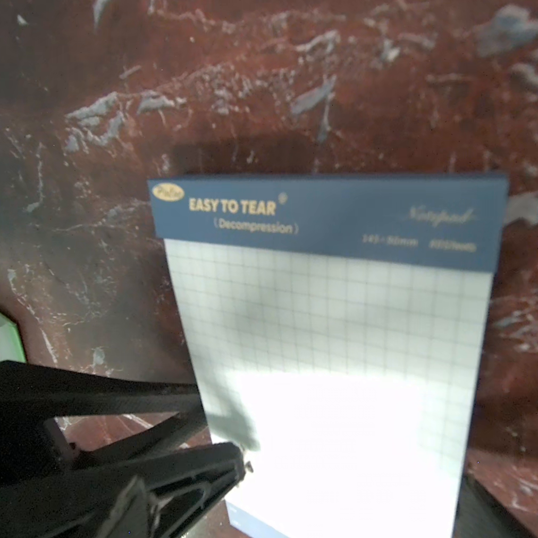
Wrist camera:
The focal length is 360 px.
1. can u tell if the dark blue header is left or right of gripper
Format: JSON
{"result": "right"}
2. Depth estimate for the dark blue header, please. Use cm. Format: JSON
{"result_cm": 7.3}
